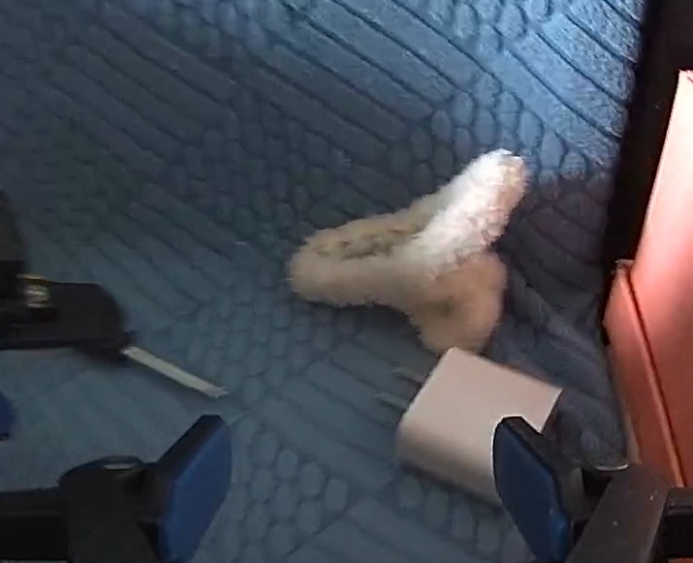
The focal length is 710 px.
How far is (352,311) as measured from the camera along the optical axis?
0.286 m

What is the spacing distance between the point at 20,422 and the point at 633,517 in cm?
23.9

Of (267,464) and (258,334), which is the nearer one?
(267,464)

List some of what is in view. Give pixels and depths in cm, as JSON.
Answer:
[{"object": "pink box", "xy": [690, 263], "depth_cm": 20.8}, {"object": "fuzzy clip", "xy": [419, 253], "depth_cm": 24.4}, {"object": "white charger", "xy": [472, 427], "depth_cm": 22.9}]

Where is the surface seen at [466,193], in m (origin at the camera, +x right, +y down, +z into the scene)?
(0.041, -0.030, 0.242)

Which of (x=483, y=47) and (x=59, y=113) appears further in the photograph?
(x=59, y=113)

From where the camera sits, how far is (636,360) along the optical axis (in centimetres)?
24.4

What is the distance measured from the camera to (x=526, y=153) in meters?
0.269

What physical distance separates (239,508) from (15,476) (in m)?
0.086

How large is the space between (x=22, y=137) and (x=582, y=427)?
0.257 meters

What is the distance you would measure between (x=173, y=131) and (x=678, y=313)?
0.203 metres

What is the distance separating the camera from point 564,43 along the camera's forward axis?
0.239 metres

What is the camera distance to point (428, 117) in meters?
0.266

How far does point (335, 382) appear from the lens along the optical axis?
0.870ft

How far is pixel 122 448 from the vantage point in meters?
0.247

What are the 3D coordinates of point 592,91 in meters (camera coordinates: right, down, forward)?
(0.091, -0.070, 0.249)

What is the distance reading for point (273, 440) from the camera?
249 mm

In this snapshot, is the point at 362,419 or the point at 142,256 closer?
the point at 362,419
